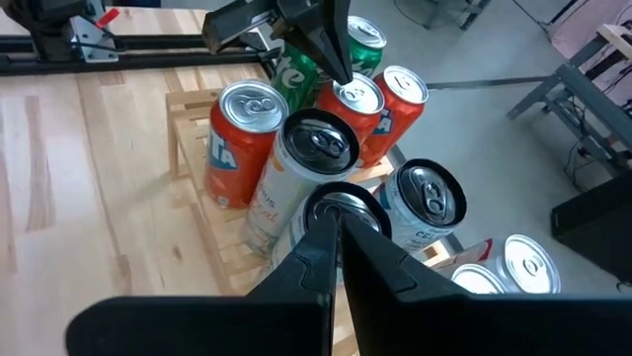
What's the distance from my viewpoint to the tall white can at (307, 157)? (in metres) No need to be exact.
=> 0.20 metres
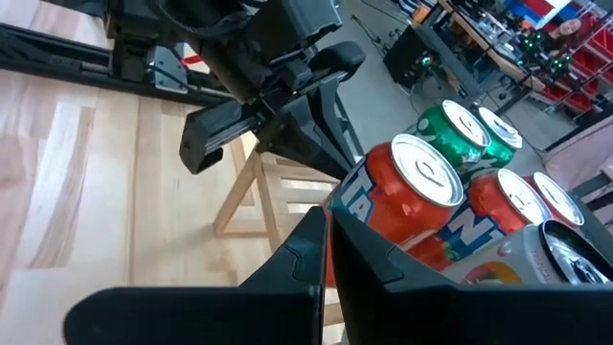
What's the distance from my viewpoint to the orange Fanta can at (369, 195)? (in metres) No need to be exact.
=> 0.18 metres
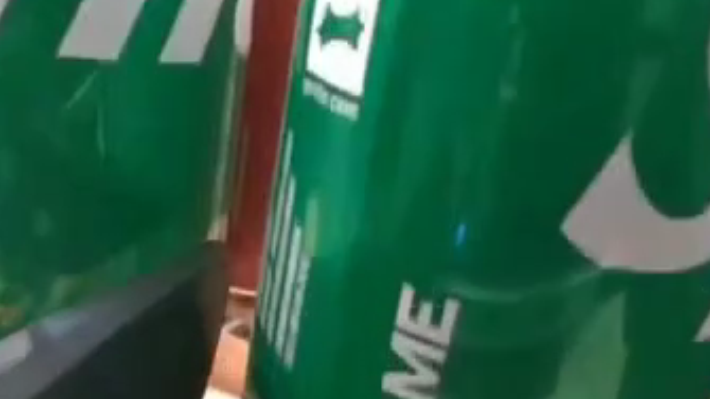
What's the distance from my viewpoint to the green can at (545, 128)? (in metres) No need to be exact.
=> 0.06 metres
